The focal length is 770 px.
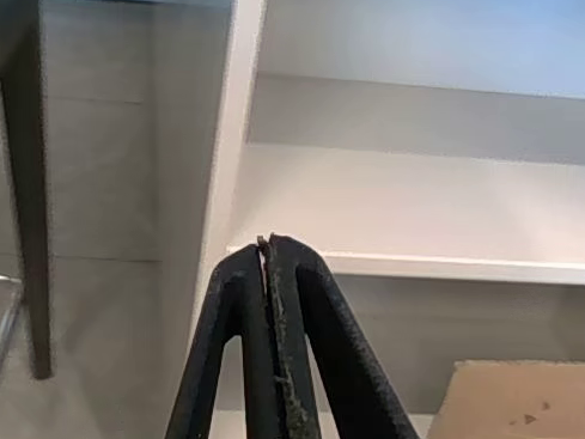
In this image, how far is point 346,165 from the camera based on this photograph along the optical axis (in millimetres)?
752

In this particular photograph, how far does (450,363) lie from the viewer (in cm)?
107.0

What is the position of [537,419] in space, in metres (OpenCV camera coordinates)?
(0.242, 0.201, 0.785)

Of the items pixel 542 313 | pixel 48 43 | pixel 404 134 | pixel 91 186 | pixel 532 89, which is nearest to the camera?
pixel 404 134

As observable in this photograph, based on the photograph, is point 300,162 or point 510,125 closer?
point 300,162

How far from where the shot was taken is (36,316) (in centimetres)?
100.2

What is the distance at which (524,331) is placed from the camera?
1.157 meters

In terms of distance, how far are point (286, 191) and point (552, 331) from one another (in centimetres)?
63.7

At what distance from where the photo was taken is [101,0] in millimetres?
2335

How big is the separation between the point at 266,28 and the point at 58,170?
0.816 meters

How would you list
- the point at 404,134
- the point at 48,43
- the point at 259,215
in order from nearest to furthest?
the point at 259,215
the point at 404,134
the point at 48,43

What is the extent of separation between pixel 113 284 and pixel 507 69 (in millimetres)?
702

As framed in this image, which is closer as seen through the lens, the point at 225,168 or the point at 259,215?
the point at 225,168

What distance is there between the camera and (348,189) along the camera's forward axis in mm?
714

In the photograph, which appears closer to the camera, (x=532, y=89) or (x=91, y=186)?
(x=532, y=89)

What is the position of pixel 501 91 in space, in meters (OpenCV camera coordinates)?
(0.245, -0.150, 0.971)

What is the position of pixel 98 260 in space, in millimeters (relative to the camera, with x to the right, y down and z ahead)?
(-345, 71, 1333)

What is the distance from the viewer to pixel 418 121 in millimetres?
860

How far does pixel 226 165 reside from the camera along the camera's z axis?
562 millimetres

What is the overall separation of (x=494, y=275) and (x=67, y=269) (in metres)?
0.844

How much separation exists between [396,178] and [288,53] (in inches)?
9.31

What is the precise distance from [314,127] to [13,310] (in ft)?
1.593

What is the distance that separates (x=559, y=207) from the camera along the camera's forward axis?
0.757 metres
